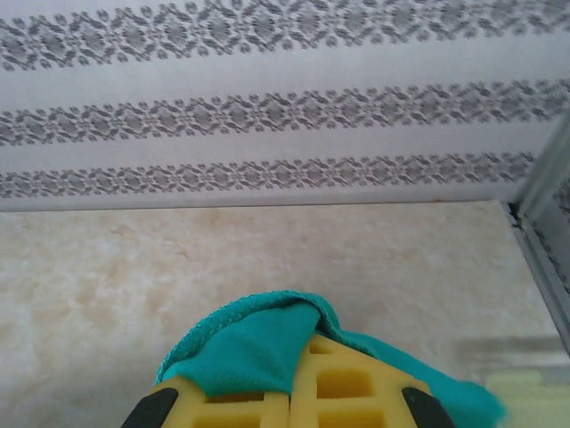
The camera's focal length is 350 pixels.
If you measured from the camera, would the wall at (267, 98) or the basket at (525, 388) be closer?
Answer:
The basket
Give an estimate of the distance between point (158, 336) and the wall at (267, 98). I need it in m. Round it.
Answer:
0.41 meters
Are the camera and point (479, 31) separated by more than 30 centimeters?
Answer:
Yes
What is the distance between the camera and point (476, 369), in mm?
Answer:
478 millimeters
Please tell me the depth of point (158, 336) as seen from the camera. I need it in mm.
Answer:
551 millimeters
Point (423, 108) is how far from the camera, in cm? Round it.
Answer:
54 centimeters
